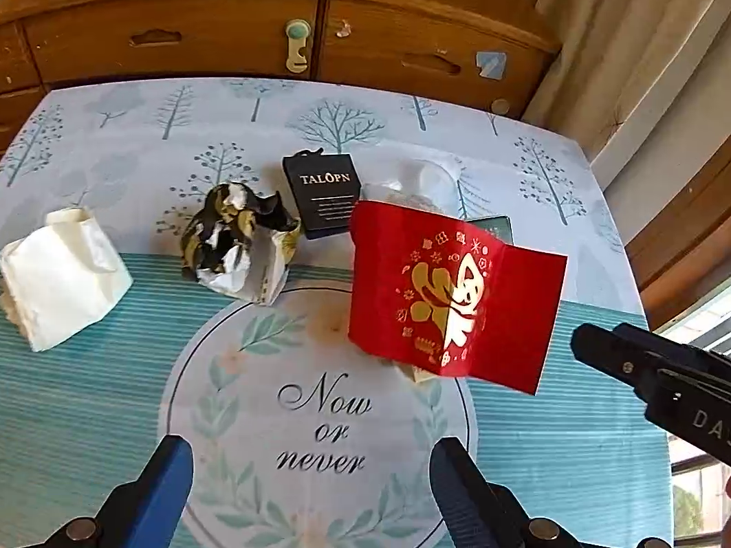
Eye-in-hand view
Q: By the rule that equal-sized things look smaller with distance, which of two equal-sized objects at these positions would seem largest, the wooden dresser or the red envelope?
A: The red envelope
Q: Is the right half of the image free of the wooden dresser?
A: Yes
Q: If someone behind the camera can't find the black TALOPN card located at [324, 183], should I say check to the left or right of the wooden dresser?
A: Right
Q: When pixel columns are numbered from the left, which object has the smaller column index, the white tissue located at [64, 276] or the red envelope?
A: The white tissue
Q: Would the wooden dresser lead if the wooden dresser and the red envelope got reeled in toward the camera together?
A: No
Q: If the camera photo were rotated 360 degrees, which side of the white tissue would the black TALOPN card located at [324, 183] appear on: left or right?
A: Right
